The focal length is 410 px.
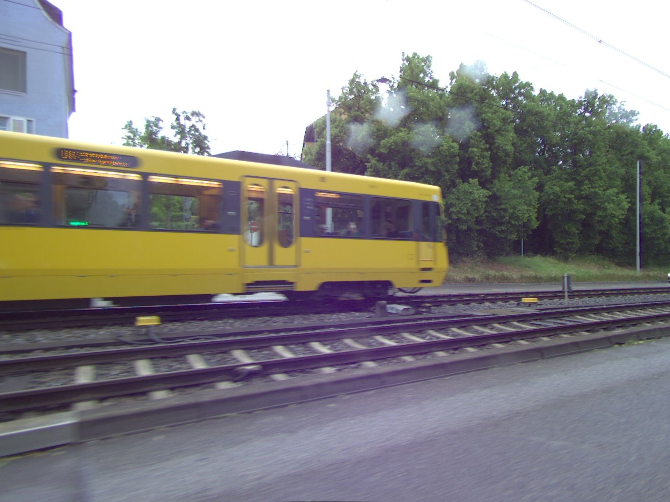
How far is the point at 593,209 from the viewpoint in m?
37.7

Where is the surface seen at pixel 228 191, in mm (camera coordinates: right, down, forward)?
(-3048, -1636, 11751)

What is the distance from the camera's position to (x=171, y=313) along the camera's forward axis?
9091mm

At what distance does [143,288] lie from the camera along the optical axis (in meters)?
8.44

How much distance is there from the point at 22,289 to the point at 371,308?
25.2 feet

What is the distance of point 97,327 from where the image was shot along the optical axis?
24.9 feet

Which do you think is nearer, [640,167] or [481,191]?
[481,191]

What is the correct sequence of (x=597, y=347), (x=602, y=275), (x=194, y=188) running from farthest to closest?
(x=602, y=275) > (x=194, y=188) > (x=597, y=347)

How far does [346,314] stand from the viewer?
32.6 ft

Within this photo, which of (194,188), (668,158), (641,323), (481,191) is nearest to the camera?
(641,323)

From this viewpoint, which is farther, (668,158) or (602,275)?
(668,158)

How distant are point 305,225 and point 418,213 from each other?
357 cm

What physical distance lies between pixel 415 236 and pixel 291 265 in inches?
162

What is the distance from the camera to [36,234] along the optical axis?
24.6 ft

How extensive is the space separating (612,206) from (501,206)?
13.4 m

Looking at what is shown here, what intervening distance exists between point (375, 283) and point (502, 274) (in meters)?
19.9

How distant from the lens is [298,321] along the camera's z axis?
837 centimetres

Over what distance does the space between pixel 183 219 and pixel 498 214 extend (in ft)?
87.6

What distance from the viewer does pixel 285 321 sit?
345 inches

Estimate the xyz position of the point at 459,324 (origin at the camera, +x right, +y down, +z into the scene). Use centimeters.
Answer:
(262, 150, 876)

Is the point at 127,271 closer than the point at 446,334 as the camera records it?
No

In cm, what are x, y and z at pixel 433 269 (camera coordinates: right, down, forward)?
(295, 54, 1241)

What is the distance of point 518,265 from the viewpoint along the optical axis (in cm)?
3249
